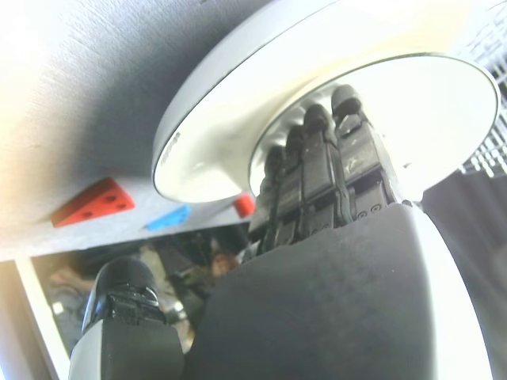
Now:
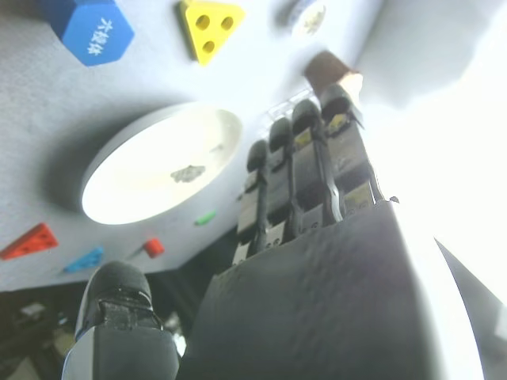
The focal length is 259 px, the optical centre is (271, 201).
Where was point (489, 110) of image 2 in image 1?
out of view
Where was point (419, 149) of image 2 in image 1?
out of view
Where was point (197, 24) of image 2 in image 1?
out of view
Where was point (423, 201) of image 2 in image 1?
out of view
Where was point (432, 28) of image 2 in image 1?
out of view
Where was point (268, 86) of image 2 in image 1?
out of view
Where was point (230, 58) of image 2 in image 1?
out of view
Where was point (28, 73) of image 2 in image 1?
out of view
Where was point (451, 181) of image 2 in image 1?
out of view
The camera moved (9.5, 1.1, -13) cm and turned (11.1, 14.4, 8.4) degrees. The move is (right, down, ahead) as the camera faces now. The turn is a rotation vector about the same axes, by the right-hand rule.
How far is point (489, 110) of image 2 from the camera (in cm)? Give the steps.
Match in image 1: out of view, so can't triangulate
Estimated depth ≈ 36.0 cm
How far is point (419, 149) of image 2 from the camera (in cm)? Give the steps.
Match in image 1: out of view, so can't triangulate
Estimated depth ≈ 47.8 cm
